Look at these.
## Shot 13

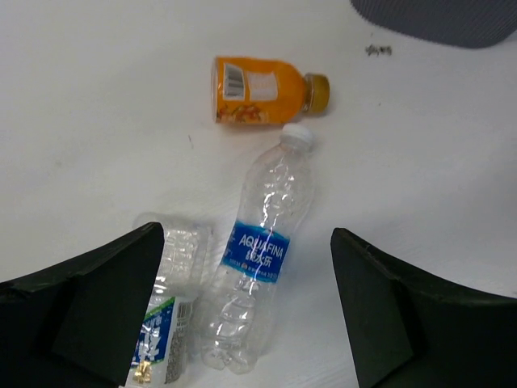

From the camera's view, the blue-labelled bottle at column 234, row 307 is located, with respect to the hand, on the left.
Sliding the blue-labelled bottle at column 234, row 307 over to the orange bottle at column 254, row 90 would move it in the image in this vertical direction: up.
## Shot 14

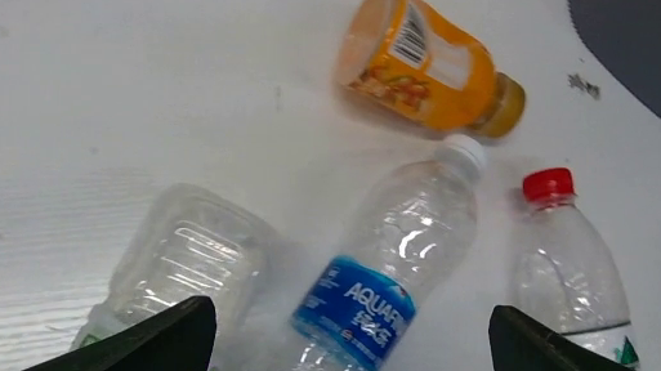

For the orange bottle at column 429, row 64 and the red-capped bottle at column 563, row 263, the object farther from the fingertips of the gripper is the red-capped bottle.
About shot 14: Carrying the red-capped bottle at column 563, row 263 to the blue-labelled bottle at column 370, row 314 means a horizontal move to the left in the frame.
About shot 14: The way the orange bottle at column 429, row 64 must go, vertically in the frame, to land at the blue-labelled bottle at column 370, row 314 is down.
